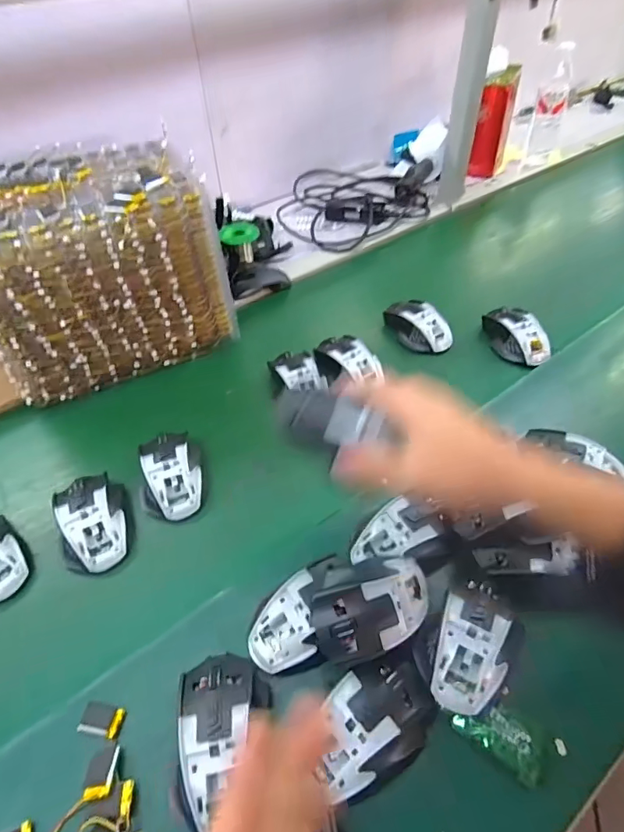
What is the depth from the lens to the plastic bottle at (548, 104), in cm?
109.1
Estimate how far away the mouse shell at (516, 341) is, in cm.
68.2
